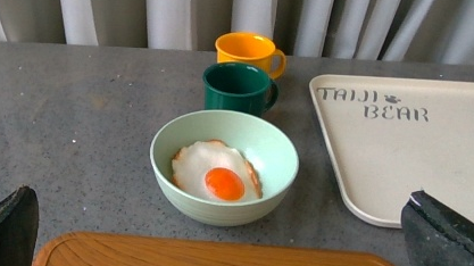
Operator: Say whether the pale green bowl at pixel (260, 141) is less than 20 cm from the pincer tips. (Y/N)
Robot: N.
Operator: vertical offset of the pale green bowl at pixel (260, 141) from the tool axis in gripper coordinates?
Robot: 18.0 cm down.
